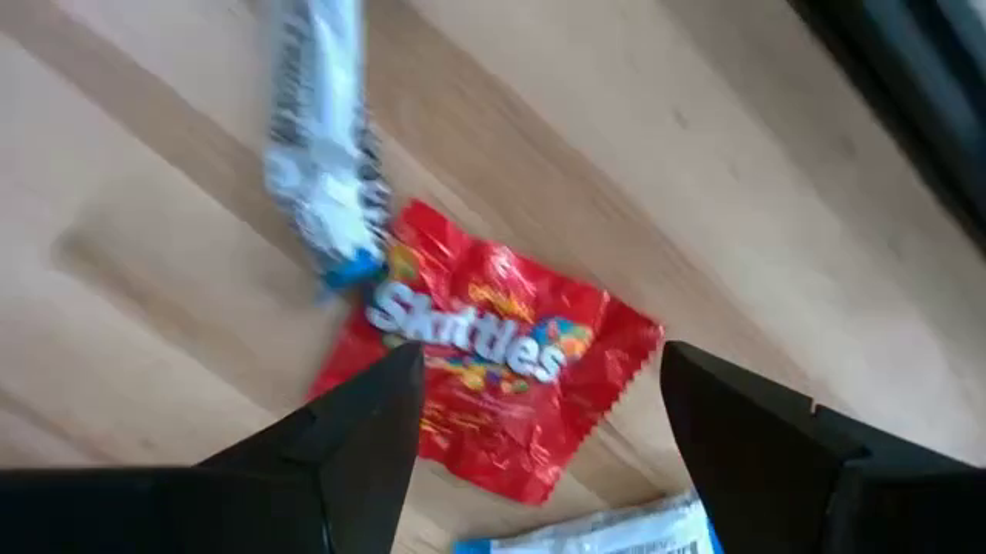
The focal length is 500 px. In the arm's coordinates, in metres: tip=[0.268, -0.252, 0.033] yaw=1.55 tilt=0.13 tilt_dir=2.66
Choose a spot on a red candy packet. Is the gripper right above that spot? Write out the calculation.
Red candy packet: at (539, 347)
Going straight down, the gripper lands at: (531, 308)
Gap right in the image ≈ 0.002 m
Gap up in the image ≈ -0.012 m
Image right, in the arm's axes = (cos(yaw), sin(yaw)) = (cos(1.55), sin(1.55)) = (0.021, 1.000)
Image up, in the arm's axes = (-sin(yaw), cos(yaw)) = (-1.000, 0.021)
Move = gap right · image right + gap up · image up = 0.002 · (0.021, 1.000) + (-0.012) · (-1.000, 0.021) = (0.012, 0.002) m
Target = tip + move = (0.268, -0.252) + (0.012, 0.002) = (0.280, -0.250) m
Length of the move = √(0.012² + 0.002²) = 0.012 m
Lined up (within 0.02 m)? 0.012 < 0.02, so yes
